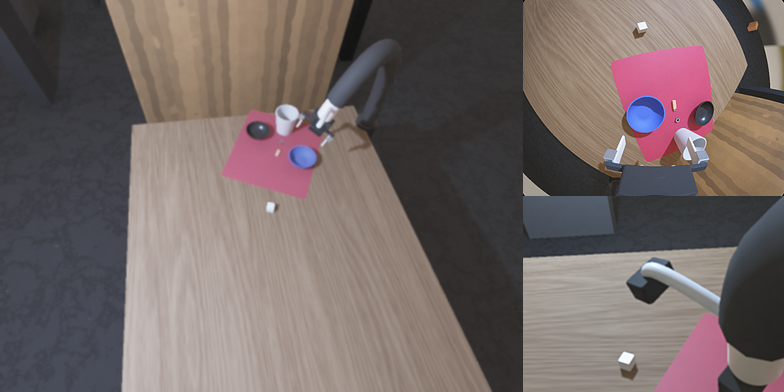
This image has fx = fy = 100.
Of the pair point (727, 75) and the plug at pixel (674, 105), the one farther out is point (727, 75).
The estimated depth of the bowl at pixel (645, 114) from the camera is 0.29 m.
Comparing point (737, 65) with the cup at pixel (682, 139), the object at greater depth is point (737, 65).
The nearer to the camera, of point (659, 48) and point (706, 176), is point (659, 48).
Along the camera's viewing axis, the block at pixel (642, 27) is 0.22 m out.
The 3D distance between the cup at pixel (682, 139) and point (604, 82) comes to 0.28 m.
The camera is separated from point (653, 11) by 0.24 m.
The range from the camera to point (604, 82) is 0.24 m.
